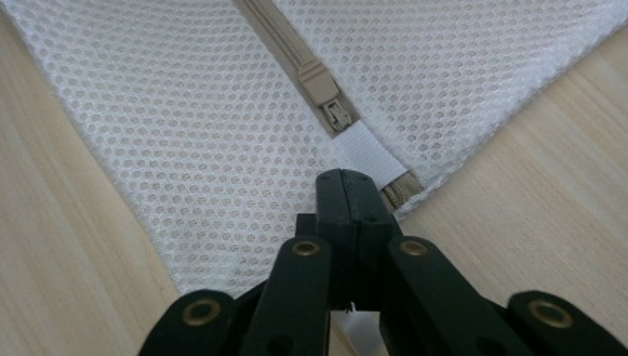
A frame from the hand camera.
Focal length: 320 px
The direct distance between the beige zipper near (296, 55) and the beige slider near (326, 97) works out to 2 centimetres.
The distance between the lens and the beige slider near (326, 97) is 12 centimetres.
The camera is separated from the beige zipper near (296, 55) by 13 centimetres.
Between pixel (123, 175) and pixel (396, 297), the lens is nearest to pixel (396, 297).
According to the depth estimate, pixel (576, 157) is 11 centimetres from the camera.
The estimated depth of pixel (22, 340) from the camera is 11 centimetres.
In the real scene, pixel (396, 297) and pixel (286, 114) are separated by 8 centimetres, point to point.
